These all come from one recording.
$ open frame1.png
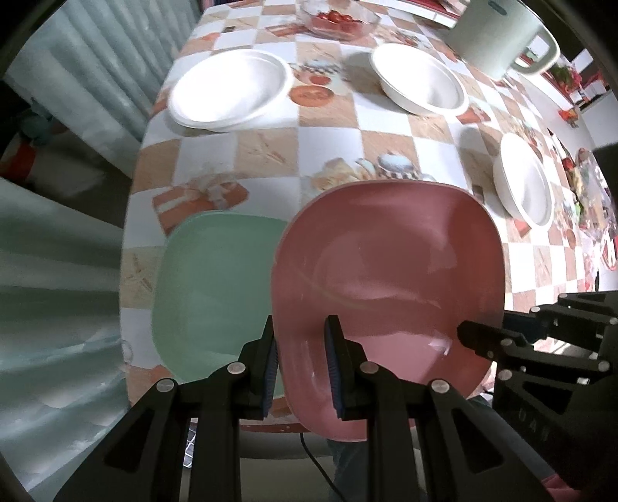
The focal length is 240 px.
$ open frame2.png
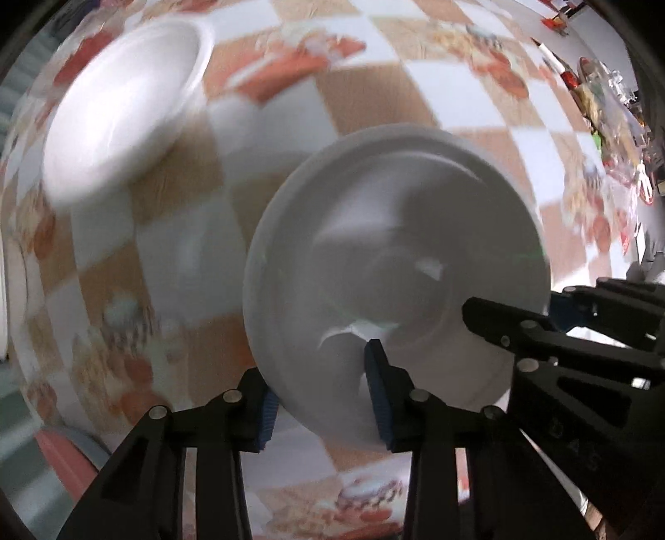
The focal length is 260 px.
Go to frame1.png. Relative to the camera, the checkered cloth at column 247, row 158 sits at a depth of 8 inches.
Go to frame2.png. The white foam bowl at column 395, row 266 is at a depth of 5 inches.
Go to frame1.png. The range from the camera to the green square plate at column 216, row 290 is 8 inches.
